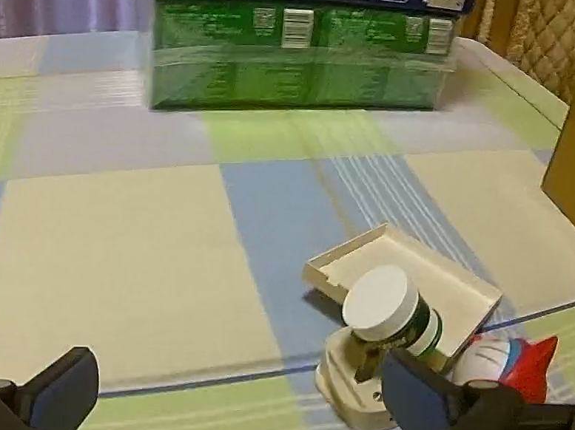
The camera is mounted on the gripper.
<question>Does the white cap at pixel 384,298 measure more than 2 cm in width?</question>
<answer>Yes</answer>
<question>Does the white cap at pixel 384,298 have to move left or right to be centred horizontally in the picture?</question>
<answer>Left</answer>
